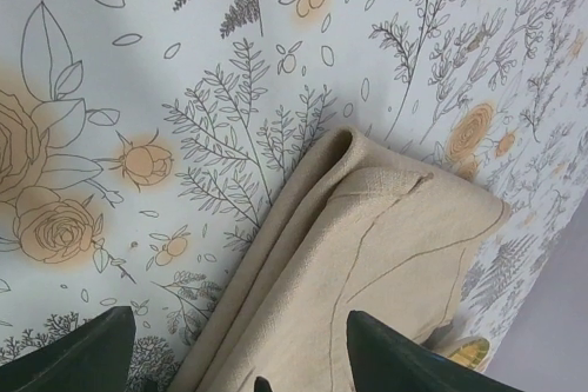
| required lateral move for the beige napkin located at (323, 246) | right |
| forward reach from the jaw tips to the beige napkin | 5.7 centimetres |
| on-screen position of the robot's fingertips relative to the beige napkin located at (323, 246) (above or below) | below |
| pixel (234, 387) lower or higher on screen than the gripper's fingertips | lower |
